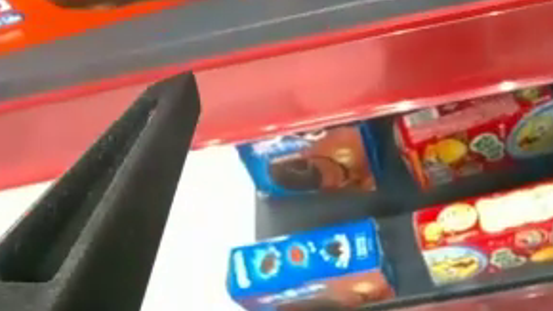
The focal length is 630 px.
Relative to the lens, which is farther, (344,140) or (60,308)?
(344,140)

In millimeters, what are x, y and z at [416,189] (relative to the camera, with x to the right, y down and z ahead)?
(141, 34, 613)

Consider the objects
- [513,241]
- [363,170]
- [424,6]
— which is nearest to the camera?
[424,6]

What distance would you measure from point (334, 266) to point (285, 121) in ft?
0.921

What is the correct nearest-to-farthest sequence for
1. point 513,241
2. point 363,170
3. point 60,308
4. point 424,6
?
point 60,308, point 424,6, point 513,241, point 363,170

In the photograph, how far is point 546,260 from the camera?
1.699 feet

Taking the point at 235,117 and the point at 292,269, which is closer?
the point at 235,117

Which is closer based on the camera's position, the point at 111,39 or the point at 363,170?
the point at 111,39

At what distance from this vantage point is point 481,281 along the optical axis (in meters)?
0.531

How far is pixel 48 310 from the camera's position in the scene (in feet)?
0.268

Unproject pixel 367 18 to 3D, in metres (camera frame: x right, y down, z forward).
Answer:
(0.035, -0.053, 0.235)

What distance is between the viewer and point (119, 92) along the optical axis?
10.41 inches

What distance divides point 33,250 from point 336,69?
0.170m

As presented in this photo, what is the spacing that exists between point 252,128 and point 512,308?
37.9 cm

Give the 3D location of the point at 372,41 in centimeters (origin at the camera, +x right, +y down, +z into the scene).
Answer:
(3.7, -4.4, 23.5)

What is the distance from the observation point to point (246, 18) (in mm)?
247

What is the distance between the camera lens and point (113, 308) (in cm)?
9.7

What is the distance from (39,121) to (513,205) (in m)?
0.357

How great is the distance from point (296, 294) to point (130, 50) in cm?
32.6

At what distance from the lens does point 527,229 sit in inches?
18.85

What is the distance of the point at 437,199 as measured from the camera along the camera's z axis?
1.982ft

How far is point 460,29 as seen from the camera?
0.227m

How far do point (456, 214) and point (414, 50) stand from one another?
289mm
